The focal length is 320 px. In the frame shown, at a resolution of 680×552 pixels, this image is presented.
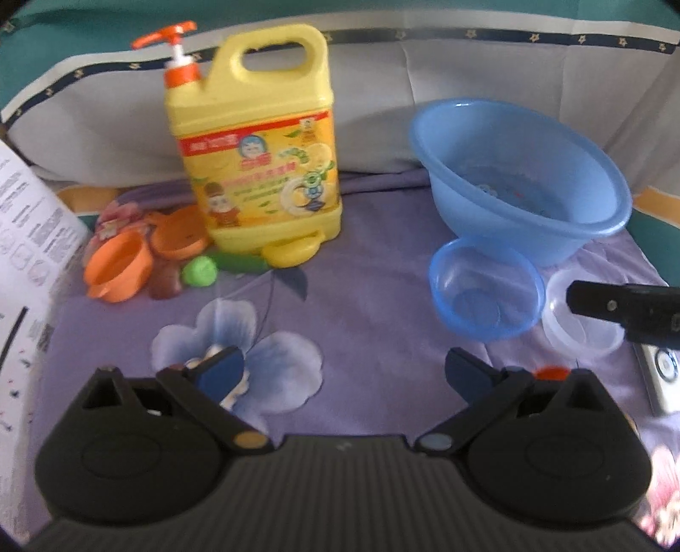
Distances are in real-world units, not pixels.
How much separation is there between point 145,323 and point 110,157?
0.26m

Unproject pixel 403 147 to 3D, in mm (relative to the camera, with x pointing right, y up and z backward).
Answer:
(82, 168, -397)

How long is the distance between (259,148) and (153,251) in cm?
20.7

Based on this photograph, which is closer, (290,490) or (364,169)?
(290,490)

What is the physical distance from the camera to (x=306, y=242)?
0.32 metres

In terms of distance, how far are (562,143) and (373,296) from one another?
1.138ft

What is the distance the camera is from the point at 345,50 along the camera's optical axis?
0.33 meters

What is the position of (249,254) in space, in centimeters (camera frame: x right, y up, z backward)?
(-10.1, 2.0, -33.3)

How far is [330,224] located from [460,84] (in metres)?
0.28

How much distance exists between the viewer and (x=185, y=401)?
0.236 feet

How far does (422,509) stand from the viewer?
4.1 cm

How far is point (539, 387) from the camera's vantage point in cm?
7.8

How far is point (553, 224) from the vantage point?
212 millimetres

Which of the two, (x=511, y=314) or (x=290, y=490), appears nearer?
(x=290, y=490)

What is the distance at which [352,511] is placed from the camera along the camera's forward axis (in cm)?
4.1

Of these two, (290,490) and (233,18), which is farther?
(233,18)

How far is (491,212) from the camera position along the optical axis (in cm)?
24.8

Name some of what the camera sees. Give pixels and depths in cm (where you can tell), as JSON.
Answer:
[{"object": "yellow detergent jug", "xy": [255, 149], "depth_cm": 25.3}, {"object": "green toy", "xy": [200, 272], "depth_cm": 30.2}, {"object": "clear bowl", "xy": [557, 293]}, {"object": "printed sheet", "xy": [26, 238]}, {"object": "small blue translucent bowl", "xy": [485, 293], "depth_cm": 28.3}, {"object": "large blue basin", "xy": [510, 238], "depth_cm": 26.3}]
